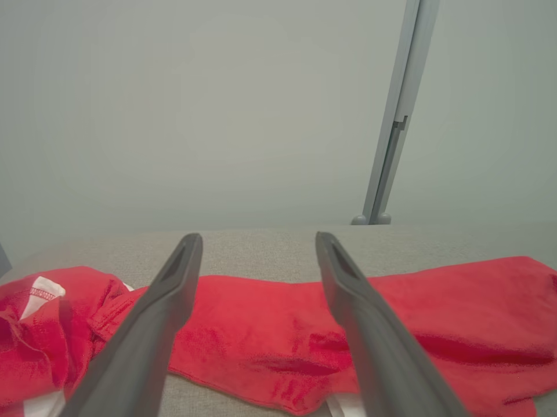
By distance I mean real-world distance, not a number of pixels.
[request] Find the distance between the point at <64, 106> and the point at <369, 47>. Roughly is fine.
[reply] 64 cm
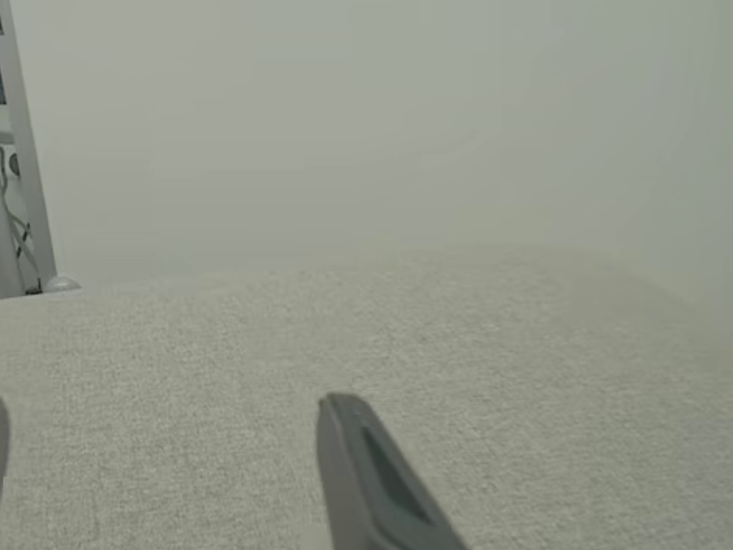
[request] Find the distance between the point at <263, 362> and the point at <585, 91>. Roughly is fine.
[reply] 56 cm
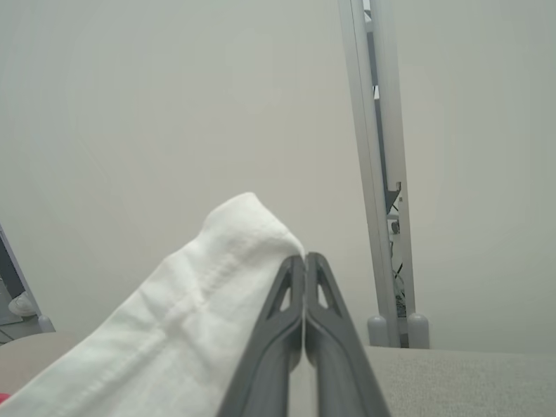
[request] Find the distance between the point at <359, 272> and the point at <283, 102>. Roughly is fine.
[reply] 34 cm
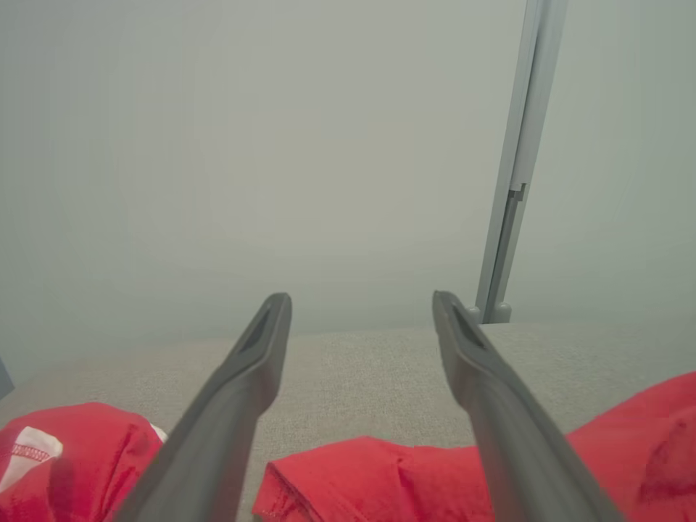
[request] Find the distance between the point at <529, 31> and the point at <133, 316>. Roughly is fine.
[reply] 85 cm
